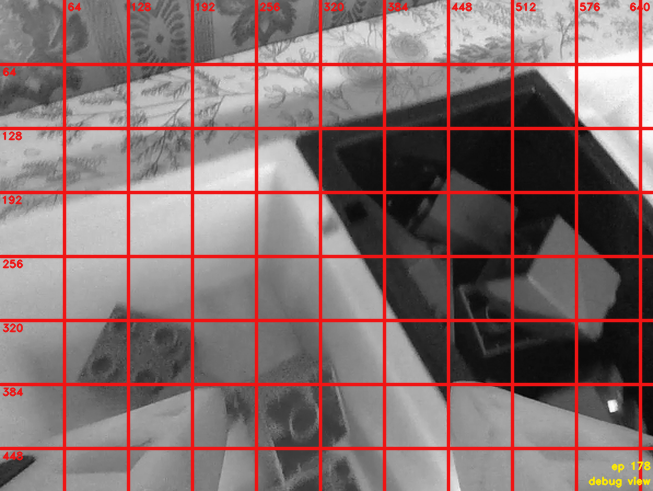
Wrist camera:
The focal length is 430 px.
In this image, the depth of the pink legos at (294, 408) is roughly 14.6 cm.
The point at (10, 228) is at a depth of 11.3 cm.
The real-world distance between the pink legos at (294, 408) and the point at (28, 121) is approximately 19.9 cm.
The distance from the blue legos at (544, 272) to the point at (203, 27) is 23.4 cm.
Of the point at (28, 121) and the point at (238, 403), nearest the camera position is the point at (238, 403).
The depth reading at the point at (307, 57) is 27.7 cm.
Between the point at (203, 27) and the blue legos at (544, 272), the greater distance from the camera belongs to the point at (203, 27).
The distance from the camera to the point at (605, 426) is 6.9 cm.
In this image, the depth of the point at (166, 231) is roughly 13.9 cm.
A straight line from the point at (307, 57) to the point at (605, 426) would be 26.4 cm long.
